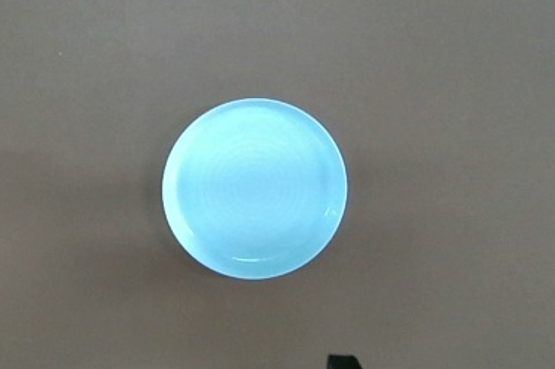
the blue plate located at <253, 174> width estimate: 18.3cm
